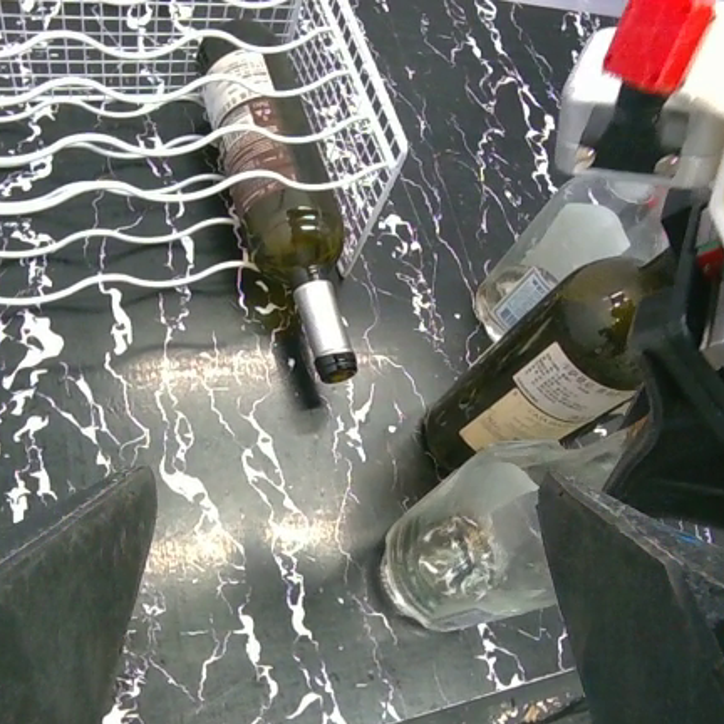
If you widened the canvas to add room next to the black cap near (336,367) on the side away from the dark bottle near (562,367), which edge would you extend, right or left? left
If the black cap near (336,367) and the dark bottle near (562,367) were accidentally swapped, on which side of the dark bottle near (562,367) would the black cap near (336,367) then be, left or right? right
